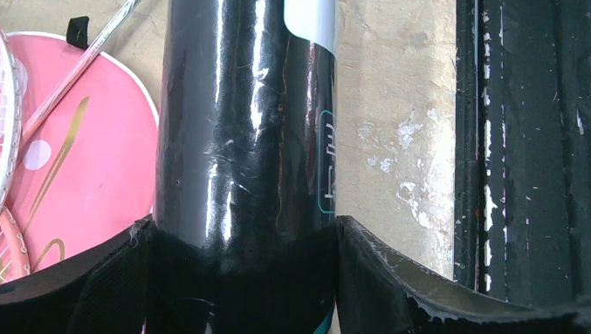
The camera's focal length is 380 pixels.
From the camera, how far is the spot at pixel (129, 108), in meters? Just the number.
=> 0.232
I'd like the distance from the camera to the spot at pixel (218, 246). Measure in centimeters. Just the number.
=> 10.4
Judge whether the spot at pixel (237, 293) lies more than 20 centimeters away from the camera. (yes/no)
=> No.
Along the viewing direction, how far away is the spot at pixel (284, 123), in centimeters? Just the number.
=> 11.0
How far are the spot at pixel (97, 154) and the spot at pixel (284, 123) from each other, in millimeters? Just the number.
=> 168
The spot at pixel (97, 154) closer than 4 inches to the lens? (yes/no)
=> No.
